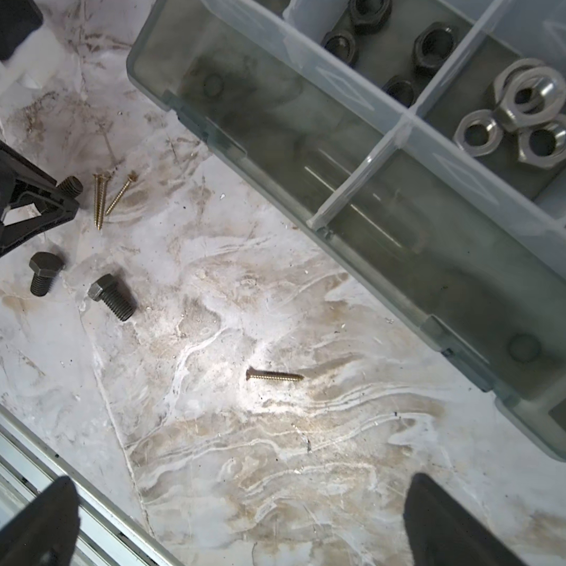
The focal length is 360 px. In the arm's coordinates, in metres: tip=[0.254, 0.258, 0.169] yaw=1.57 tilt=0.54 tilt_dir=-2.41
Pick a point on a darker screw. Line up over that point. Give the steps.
Darker screw: pixel (103, 292)
Spot straight below the gripper: (325, 355)
Offset right in the image ≈ -0.165 m
Offset up in the image ≈ 0.037 m
Image right, in the arm's axes = (cos(yaw), sin(yaw)) = (cos(1.57), sin(1.57)) = (0.001, 1.000)
Image up, in the arm's axes = (-sin(yaw), cos(yaw)) = (-1.000, 0.001)
Move = offset right * image right + offset up * image up = -0.165 * (0.001, 1.000) + 0.037 * (-1.000, 0.001) = (-0.037, -0.165) m
Goal = tip + move = (0.254, 0.258) + (-0.037, -0.165) = (0.217, 0.093) m
Distance to move = sqrt((-0.037)^2 + (-0.165)^2) = 0.169 m
Lined up before moving (within 0.02 m)? 0.169 >= 0.02, so no
